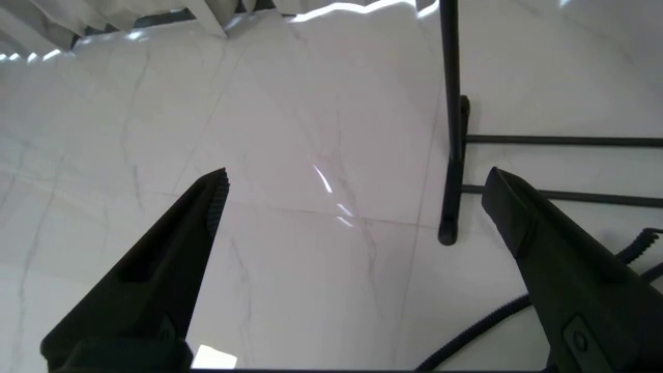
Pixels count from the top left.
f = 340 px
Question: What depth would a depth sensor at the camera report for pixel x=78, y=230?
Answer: The picture puts pixel x=78, y=230 at a depth of 116.9 cm.

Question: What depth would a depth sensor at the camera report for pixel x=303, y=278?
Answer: The picture puts pixel x=303, y=278 at a depth of 83.5 cm.

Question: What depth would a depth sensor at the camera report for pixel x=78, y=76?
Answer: The picture puts pixel x=78, y=76 at a depth of 170.1 cm.

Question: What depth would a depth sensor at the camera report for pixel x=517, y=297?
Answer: The picture puts pixel x=517, y=297 at a depth of 66.9 cm.

